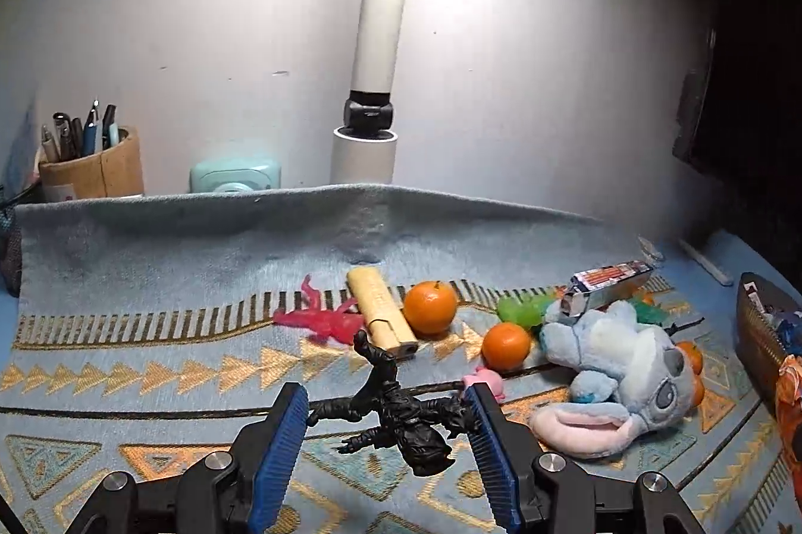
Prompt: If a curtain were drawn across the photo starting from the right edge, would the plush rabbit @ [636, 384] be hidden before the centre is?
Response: yes

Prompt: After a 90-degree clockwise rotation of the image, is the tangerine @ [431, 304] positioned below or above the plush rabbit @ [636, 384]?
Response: above

